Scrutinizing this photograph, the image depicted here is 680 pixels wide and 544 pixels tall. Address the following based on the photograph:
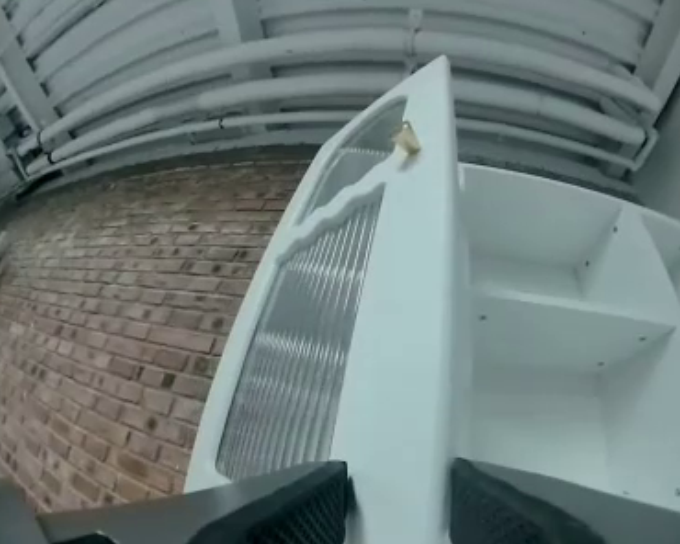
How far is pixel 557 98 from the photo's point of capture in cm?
80.2

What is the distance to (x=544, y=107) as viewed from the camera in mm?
814

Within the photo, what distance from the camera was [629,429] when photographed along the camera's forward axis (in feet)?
0.944

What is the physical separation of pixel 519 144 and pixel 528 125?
0.328 feet

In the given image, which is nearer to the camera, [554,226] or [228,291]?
[554,226]

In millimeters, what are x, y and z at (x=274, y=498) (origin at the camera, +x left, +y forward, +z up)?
(23, 68, -67)

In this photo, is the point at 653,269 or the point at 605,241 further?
the point at 605,241

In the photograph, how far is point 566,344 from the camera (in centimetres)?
37.0

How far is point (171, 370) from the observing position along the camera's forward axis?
2.224 feet

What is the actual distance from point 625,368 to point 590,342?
5.32 inches

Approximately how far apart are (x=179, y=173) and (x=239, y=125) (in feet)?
1.246

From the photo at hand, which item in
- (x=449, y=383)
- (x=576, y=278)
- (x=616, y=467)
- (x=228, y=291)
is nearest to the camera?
(x=449, y=383)

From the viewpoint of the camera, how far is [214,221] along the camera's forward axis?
102.3 cm

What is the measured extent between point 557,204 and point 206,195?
3.971ft

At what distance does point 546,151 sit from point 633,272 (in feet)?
3.078

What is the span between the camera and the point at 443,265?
0.128 m

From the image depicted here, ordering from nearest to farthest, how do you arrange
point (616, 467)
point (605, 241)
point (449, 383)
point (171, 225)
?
point (449, 383) < point (616, 467) < point (605, 241) < point (171, 225)

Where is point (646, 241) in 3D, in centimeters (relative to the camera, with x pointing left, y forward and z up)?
(-60.0, 36.1, 9.5)

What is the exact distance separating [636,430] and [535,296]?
1.186ft

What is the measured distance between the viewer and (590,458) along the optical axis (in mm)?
330

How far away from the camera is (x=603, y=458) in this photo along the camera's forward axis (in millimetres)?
321

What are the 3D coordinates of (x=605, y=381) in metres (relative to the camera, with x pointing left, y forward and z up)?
(-0.555, 0.389, -0.214)

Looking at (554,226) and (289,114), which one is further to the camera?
(289,114)
